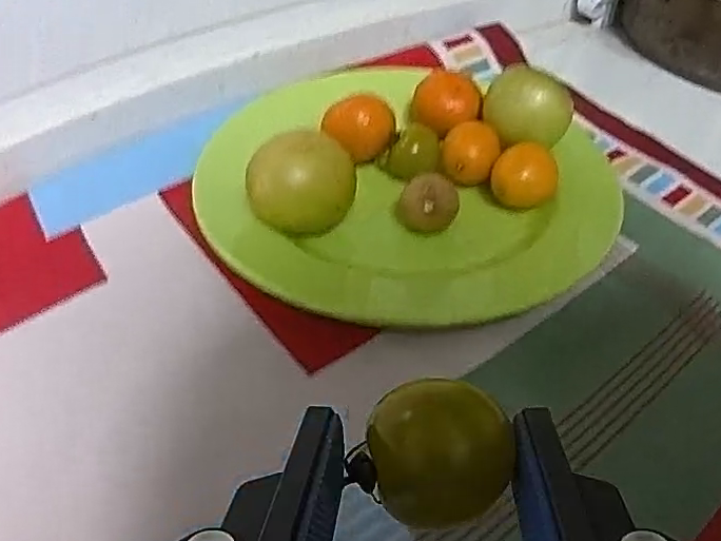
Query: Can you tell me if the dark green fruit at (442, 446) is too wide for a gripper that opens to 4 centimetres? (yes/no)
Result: no
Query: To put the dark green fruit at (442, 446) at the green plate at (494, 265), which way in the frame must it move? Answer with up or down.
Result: up
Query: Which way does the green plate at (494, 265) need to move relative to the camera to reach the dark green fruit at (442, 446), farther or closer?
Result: closer
